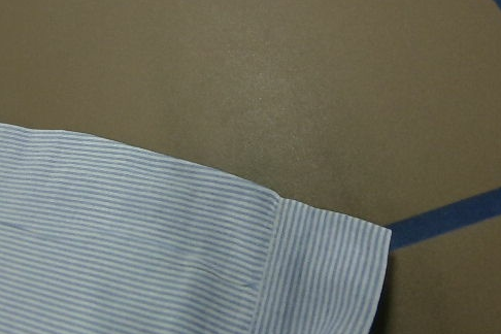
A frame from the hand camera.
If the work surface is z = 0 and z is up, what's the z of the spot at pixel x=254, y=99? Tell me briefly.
Its height is 0.0 inches.
